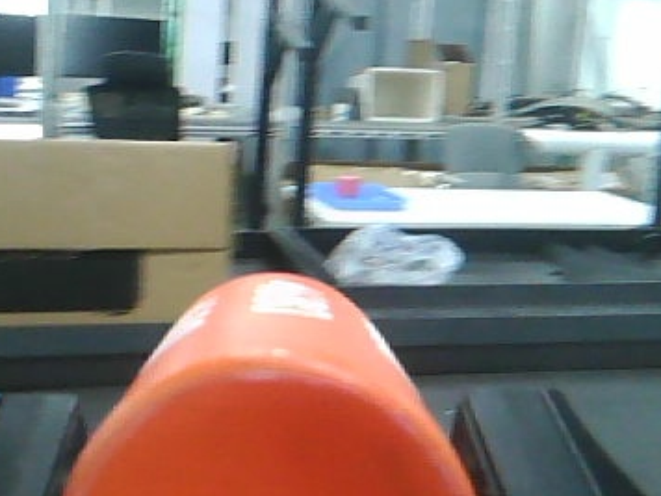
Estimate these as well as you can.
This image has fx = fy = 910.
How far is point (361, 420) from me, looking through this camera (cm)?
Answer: about 9.6 cm
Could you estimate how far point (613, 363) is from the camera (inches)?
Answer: about 48.7 in
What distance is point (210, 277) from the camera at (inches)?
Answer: about 42.1 in
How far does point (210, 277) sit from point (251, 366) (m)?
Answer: about 0.981 m
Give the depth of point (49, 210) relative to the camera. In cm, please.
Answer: about 99.7 cm
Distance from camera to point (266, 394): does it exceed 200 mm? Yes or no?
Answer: no
